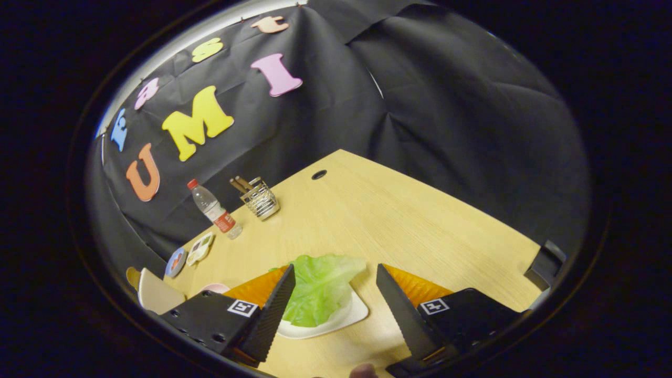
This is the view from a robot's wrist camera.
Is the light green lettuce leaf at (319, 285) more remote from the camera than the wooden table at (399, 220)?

No

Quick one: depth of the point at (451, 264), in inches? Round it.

Roughly 6 inches

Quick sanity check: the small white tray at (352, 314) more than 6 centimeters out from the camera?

Yes

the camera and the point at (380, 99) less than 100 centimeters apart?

Yes

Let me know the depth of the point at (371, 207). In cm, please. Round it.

Roughly 32 centimeters

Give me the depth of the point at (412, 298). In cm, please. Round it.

Roughly 8 centimeters

